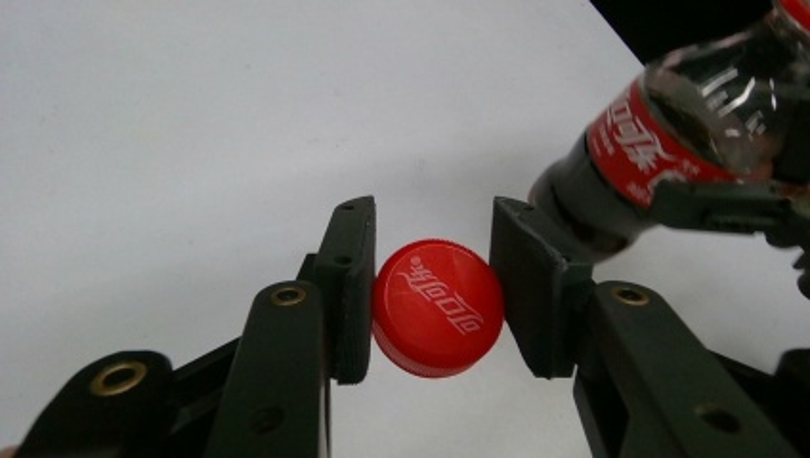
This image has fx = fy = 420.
Operator: Give me the width of the red cap @ (436, 287), please. Roughly is fine.
Robot: approximately 28 millimetres
Operator: depth from camera for the bottle
Roughly is fine.
Robot: approximately 162 millimetres
Operator: Find the distance between the red cap @ (436, 287) and the camera. Roughly is fine.
Robot: approximately 90 millimetres
